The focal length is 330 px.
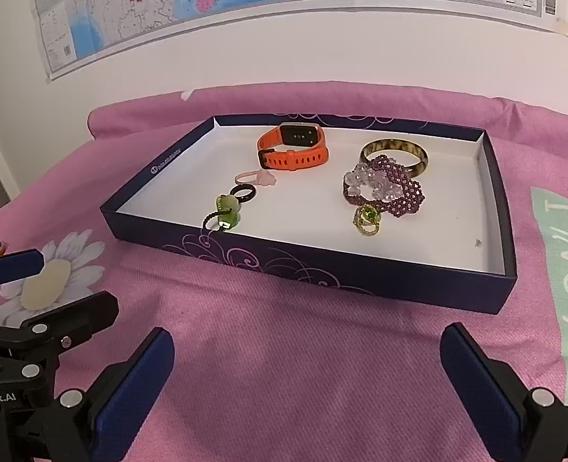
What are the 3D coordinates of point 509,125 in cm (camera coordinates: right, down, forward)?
(24.5, -11.9, 28.6)

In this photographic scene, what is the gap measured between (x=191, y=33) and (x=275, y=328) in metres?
0.424

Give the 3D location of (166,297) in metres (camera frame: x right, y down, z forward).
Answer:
(-0.077, 0.043, 0.202)

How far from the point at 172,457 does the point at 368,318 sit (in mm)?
124

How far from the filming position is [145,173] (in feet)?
0.936

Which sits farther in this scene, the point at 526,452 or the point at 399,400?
the point at 399,400

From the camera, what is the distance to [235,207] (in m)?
0.252

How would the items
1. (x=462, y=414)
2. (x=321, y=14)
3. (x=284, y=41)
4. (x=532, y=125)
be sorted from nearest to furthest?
(x=462, y=414) < (x=532, y=125) < (x=321, y=14) < (x=284, y=41)

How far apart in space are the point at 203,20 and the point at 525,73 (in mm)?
412

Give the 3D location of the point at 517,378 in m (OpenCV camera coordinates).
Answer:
(0.062, 0.040, 0.065)

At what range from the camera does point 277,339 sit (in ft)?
0.548

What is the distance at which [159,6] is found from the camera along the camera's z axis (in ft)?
1.257

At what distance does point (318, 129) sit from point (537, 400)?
0.289 metres

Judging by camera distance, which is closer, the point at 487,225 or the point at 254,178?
the point at 487,225

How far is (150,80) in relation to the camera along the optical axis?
0.478 metres

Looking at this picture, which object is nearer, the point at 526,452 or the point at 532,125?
the point at 526,452

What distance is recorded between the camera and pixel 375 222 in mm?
219

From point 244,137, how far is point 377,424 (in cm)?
31.5

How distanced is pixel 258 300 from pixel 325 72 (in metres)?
0.302

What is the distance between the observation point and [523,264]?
17.1cm

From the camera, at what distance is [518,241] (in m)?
0.187

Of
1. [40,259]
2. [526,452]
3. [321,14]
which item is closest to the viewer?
[526,452]

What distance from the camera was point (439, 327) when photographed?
153 mm
